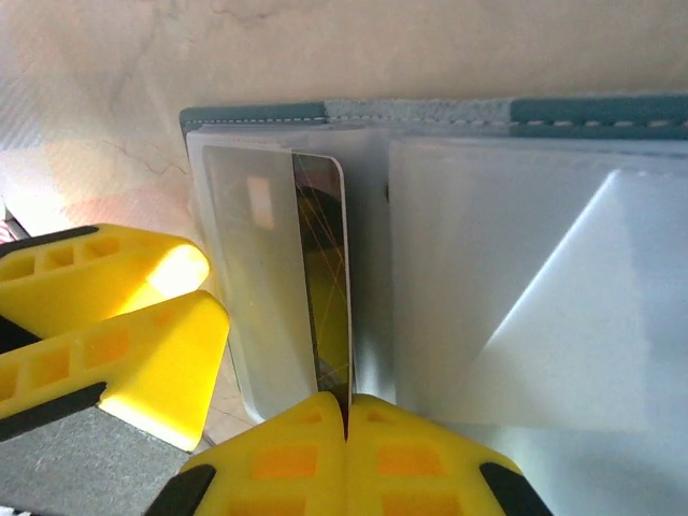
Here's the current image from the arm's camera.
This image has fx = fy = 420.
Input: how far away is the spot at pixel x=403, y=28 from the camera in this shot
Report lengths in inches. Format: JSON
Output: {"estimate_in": 2.8}
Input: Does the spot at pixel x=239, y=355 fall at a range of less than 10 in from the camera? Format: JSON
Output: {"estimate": true}
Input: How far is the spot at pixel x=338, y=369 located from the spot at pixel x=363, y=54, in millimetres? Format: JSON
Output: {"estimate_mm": 66}
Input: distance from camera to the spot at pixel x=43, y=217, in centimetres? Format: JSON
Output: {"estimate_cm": 35.5}
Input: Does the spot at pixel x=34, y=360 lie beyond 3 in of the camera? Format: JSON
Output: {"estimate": true}
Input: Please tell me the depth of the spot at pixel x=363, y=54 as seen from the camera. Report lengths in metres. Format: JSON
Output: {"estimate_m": 0.078}
